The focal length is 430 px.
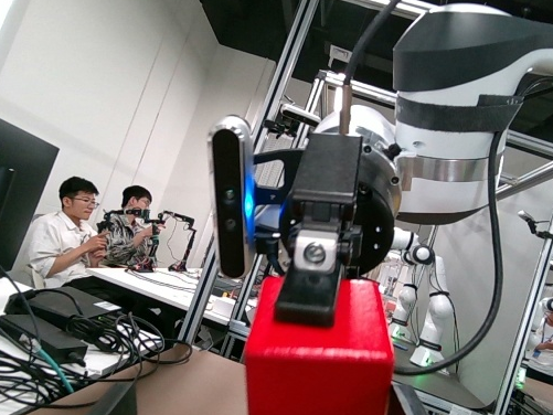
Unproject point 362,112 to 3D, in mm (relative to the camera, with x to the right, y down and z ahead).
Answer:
(76, -84, 380)

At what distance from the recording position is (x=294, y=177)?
281 mm

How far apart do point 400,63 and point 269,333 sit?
0.935 feet

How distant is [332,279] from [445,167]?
225mm

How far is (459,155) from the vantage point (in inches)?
13.64

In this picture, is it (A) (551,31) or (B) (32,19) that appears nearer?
(A) (551,31)

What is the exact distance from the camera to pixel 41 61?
302.9cm

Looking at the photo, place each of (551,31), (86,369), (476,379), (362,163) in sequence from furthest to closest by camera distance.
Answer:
1. (476,379)
2. (86,369)
3. (551,31)
4. (362,163)

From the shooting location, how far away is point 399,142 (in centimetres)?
36.9

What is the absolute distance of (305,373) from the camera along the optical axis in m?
0.15

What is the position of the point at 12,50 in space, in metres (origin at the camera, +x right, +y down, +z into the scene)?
(-1.670, -0.994, 2.803)

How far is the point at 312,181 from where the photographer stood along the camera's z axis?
0.707 feet

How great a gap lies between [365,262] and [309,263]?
11.6 cm

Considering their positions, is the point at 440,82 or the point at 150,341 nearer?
the point at 440,82

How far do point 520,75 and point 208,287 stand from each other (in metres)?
1.05

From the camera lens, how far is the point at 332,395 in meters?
0.15

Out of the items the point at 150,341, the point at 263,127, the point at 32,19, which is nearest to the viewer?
the point at 150,341

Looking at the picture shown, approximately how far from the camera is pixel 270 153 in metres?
0.29

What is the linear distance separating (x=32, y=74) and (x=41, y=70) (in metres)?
0.08

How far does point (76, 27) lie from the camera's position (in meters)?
3.25

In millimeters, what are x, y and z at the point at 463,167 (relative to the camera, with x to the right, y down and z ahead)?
(155, -33, 351)

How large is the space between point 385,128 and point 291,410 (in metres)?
0.28

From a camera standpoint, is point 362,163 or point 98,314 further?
point 98,314
